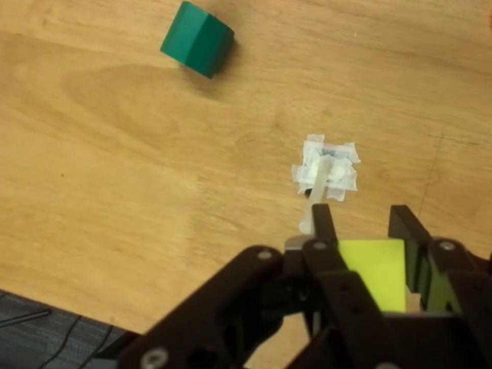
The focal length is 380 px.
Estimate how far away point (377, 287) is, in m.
0.144
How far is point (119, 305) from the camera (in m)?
0.317
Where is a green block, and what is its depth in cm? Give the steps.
Location: (198, 41)
Opposite edges: (171, 25), (226, 55)
Size in the image = √((226 − 171)² + (55 − 25)²) = 63 px
Actual size ≈ 4.1 cm
Distance = focal length × actual size / size in the image = 380 × 4.1 / 63 = 24.7 cm
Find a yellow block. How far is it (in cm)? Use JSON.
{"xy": [380, 274], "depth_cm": 14.5}
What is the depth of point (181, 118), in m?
0.293
